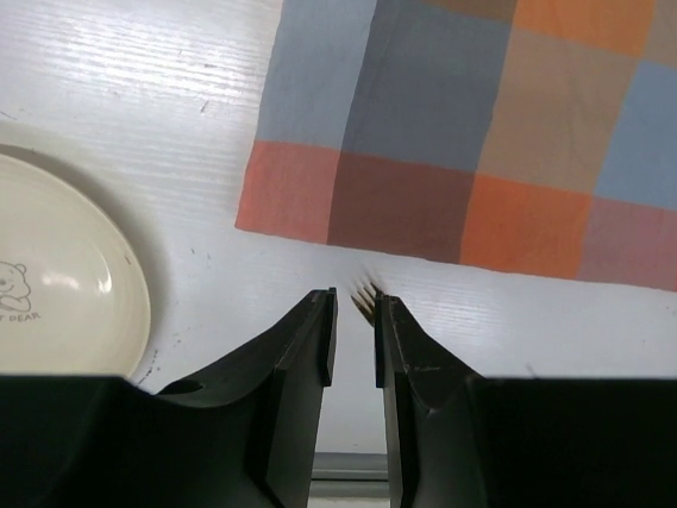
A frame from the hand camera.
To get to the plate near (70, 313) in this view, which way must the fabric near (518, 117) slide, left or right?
left

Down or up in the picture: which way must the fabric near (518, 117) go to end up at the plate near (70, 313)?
down

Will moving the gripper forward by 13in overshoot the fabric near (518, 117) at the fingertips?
yes

